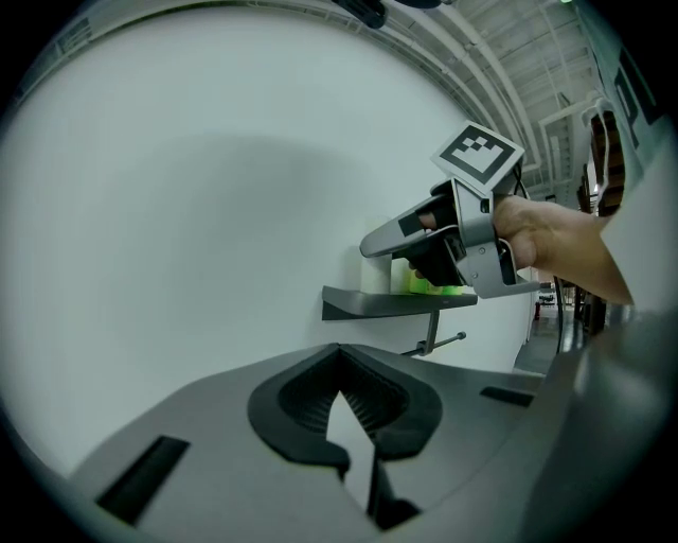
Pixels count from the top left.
Guess how far point column 416, row 214 is from the lens. 5.8 inches
What's the distance from my viewpoint to point column 355, row 191? 9.7 inches
Depth estimate for point column 484, row 283, please. 4.5 inches
camera to point column 224, row 307 distance pls 6.7 inches
